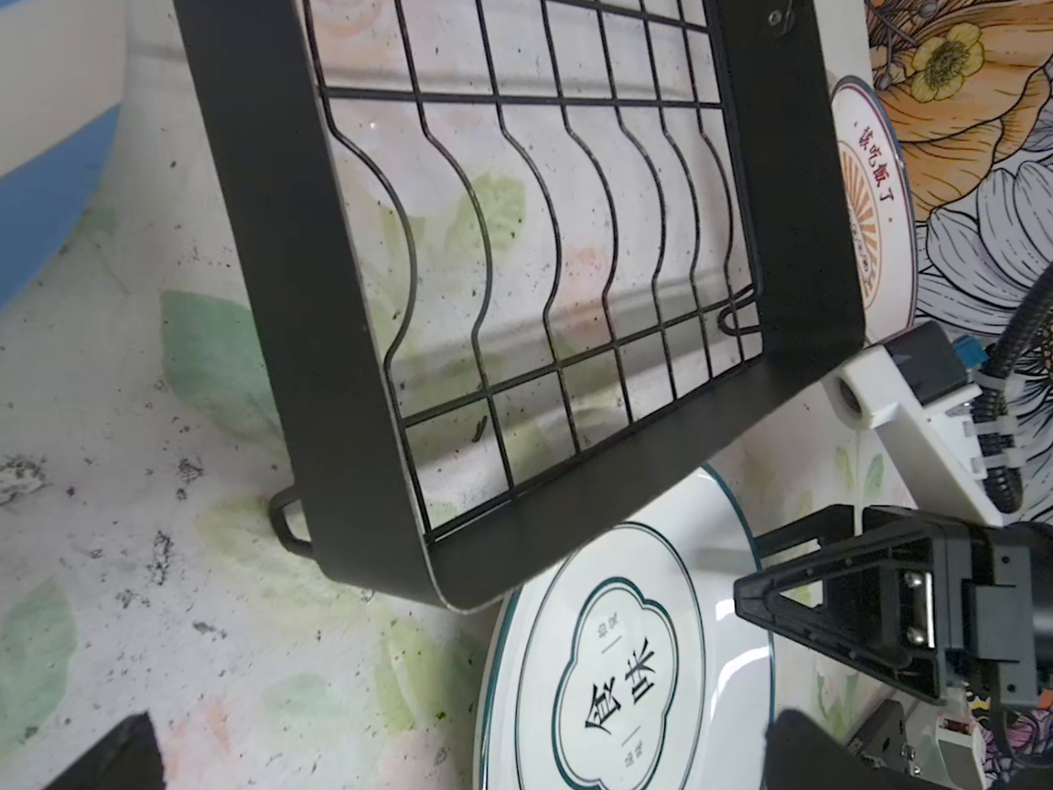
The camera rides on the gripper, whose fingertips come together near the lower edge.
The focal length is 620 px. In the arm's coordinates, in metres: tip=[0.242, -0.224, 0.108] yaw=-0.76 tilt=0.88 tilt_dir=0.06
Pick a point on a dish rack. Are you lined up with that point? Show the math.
Dish rack: at (510, 68)
Where the gripper would land if it went straight down: (236, 641)
Error right in the image ≈ 0.095 m
Error up in the image ≈ 0.192 m
Image right, in the arm's axes = (cos(yaw), sin(yaw)) = (cos(-0.76), sin(-0.76)) = (0.725, -0.689)
Image up, in the arm's axes = (-sin(yaw), cos(yaw)) = (0.689, 0.725)
Move = error right × image right + error up × image up = 0.095 × (0.725, -0.689) + 0.192 × (0.689, 0.725) = (0.201, 0.074) m
Target = tip + move = (0.242, -0.224) + (0.201, 0.074) = (0.443, -0.150) m
Length of the move = √(0.201² + 0.074²) = 0.214 m
Lined up (within 0.02 m)? 0.214 ≥ 0.02, so no
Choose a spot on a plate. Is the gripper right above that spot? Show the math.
Plate: at (627, 705)
Where the gripper would land if it went straight down: (236, 641)
Error right in the image ≈ 0.175 m
Error up in the image ≈ -0.050 m
Image right, in the arm's axes = (cos(yaw), sin(yaw)) = (cos(-0.76), sin(-0.76)) = (0.725, -0.689)
Image up, in the arm's axes = (-sin(yaw), cos(yaw)) = (0.689, 0.725)
Move = error right × image right + error up × image up = 0.175 × (0.725, -0.689) + (-0.050) × (0.689, 0.725) = (0.092, -0.157) m
Target = tip + move = (0.242, -0.224) + (0.092, -0.157) = (0.334, -0.381) m
Length of the move = √(0.092² + (-0.157)²) = 0.182 m
Lined up (within 0.02 m)? 0.182 ≥ 0.02, so no
